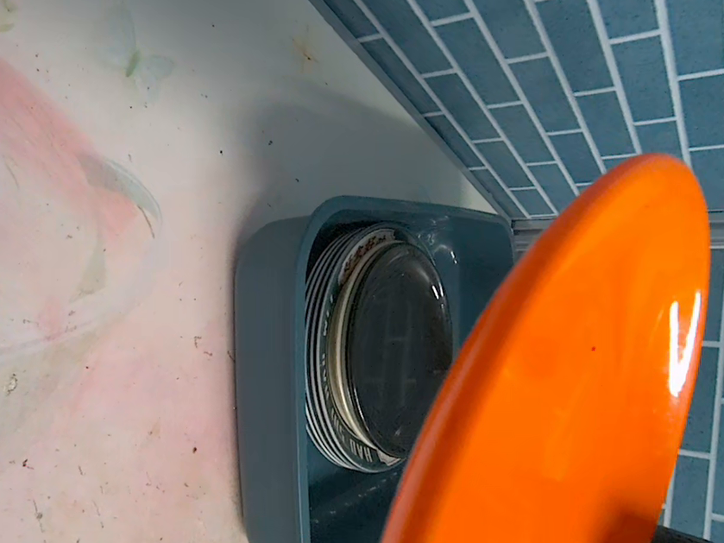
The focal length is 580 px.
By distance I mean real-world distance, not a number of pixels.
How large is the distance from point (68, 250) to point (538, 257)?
261 millimetres

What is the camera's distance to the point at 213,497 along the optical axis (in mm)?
357

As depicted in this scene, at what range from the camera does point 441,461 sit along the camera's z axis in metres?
0.072

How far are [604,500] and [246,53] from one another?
33.0 cm

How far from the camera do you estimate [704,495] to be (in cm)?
66.1

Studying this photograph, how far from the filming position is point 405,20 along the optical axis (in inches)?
19.43

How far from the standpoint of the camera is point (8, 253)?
26.1 cm

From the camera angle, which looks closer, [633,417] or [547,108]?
[633,417]

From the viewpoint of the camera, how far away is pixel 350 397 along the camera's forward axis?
392mm

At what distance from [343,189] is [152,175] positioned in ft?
0.598

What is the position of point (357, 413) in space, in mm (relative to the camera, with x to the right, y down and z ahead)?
(-4, 94, 396)

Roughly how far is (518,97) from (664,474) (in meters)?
0.456

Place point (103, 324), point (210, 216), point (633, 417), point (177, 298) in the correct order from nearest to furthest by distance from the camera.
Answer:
point (633, 417) → point (103, 324) → point (177, 298) → point (210, 216)

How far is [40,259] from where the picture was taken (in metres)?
0.273

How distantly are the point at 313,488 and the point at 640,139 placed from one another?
0.451 metres

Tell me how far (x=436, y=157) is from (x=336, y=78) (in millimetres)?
173

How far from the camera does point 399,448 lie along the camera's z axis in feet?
1.435

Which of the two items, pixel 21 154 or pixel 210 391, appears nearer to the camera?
pixel 21 154

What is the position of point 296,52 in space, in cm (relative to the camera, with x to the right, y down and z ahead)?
(-4.8, -14.2, 42.9)

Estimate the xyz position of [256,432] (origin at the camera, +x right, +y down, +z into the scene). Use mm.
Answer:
(-66, 95, 350)

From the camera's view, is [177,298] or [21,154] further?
[177,298]

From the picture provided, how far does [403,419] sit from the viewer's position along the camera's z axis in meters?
0.444

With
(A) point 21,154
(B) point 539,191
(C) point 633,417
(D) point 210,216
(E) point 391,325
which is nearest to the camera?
(C) point 633,417
